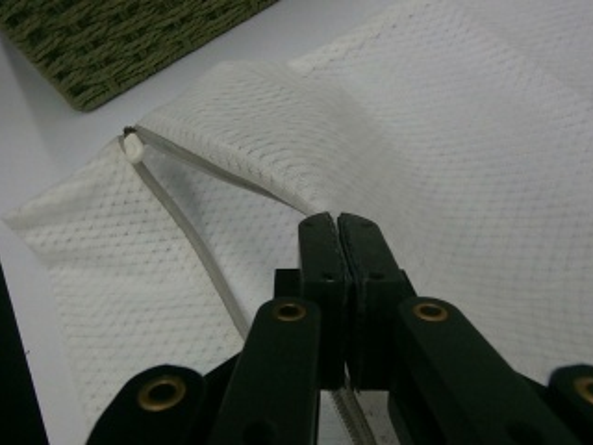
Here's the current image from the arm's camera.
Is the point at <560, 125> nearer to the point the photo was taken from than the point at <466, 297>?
No

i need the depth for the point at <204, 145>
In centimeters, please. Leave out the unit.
17.7

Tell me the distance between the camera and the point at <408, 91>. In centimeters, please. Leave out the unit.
23.4

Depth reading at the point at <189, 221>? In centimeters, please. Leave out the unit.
21.4

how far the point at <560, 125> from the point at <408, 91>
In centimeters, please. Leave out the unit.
8.1

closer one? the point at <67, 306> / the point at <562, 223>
point at <562, 223>

